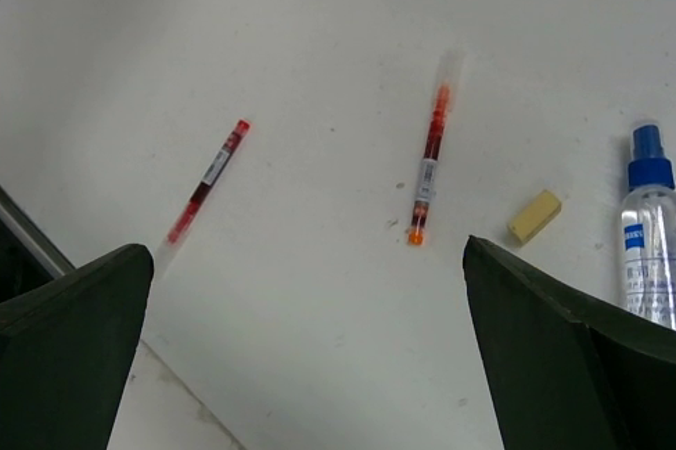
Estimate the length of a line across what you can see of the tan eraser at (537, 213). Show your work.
Physical span ≈ 3.3 cm
Edge pixels: (515, 236), (554, 197)
Span in the image = sqrt((554 - 515)^2 + (236 - 197)^2) = 55 px
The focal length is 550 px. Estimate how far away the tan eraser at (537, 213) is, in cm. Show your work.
Depth = focal length * physical span / span in the image = 550 * 3.3 / 55 = 33.0 cm
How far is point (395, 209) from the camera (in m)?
0.377
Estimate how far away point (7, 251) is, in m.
0.477
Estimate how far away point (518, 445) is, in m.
0.109
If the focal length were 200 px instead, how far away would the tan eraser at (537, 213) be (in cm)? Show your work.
Depth = focal length * physical span / span in the image = 200 * 3.3 / 55 = 12.0 cm
